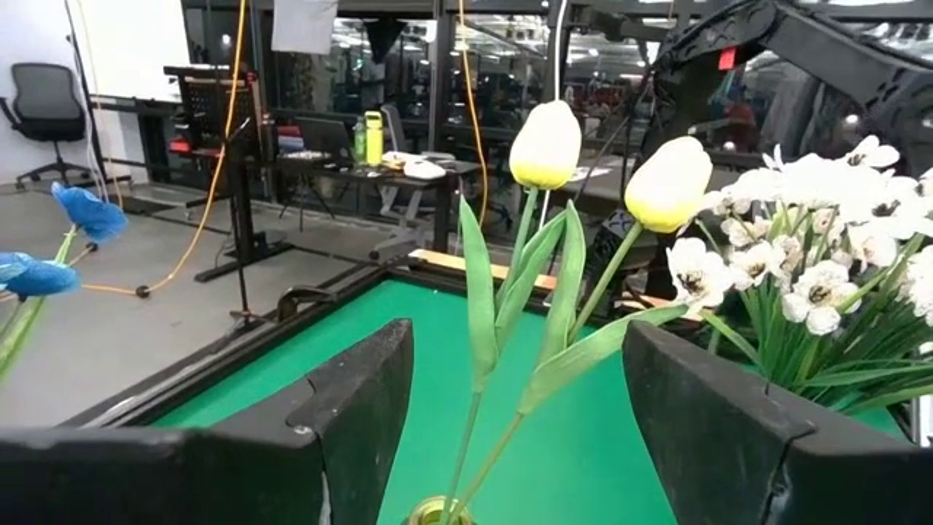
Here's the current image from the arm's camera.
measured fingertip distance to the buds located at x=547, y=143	15.6 cm.
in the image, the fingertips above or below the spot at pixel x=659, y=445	Above.
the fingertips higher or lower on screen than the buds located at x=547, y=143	Lower.
